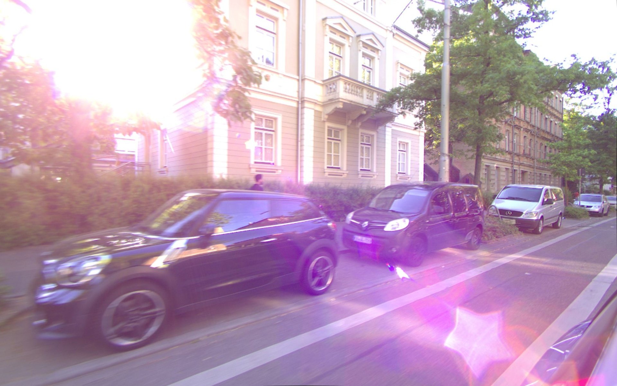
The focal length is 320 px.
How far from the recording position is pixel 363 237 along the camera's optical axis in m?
6.86

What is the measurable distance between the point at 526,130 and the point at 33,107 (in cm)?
3827

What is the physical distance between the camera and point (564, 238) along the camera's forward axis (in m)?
10.6

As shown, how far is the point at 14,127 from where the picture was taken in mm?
11098

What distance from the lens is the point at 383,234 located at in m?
6.52

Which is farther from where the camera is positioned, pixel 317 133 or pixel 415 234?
pixel 317 133

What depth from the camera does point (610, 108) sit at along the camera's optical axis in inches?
1209

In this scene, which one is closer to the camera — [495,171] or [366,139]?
[366,139]

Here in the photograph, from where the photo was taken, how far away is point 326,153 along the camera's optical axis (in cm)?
1400

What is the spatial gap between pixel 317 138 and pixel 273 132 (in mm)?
2032

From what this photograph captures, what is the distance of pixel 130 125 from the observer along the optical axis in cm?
1247

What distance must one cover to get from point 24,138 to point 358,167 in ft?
43.2

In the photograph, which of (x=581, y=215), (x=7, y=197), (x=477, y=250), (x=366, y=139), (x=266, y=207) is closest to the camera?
(x=266, y=207)

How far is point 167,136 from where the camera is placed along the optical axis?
48.4 ft

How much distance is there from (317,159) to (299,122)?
5.51 feet

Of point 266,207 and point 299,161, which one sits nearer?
point 266,207

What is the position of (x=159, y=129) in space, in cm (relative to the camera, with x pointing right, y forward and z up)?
(-717, 1575, 283)

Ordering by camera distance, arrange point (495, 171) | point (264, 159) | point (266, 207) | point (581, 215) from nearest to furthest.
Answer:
point (266, 207) < point (264, 159) < point (581, 215) < point (495, 171)

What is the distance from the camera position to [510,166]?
98.3ft

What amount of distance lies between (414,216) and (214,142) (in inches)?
278

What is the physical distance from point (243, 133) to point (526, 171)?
33640 mm

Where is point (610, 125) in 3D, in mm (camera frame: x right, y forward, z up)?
(28206, 29370, 5623)

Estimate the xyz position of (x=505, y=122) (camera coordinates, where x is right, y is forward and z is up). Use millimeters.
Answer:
(18126, 28707, 5789)
